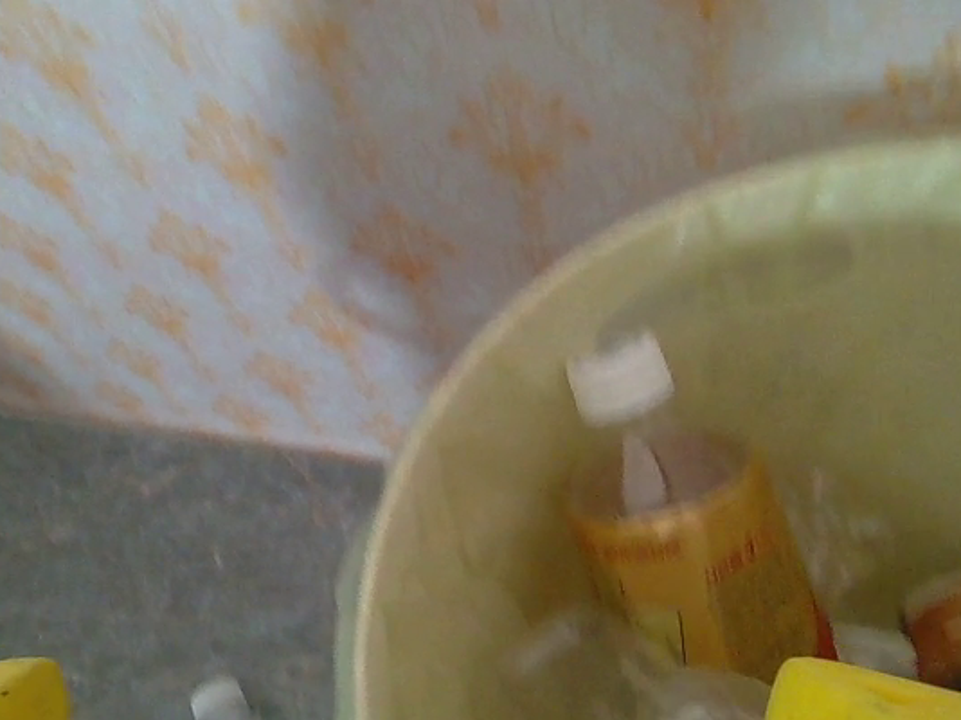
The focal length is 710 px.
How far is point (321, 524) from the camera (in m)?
0.548
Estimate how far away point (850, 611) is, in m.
0.308
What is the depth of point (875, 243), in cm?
20.6
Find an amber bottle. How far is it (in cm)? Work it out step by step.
Position in the image: (686, 539)
Edge pixels: (610, 348), (740, 673)
Apparent size = √((740 − 610)² + (673 − 348)²) = 350 px
Physical size ≈ 10.6 cm
Distance from the camera = focal length × physical size ÷ apparent size = 710 × 10.6 ÷ 350 = 21.5 cm
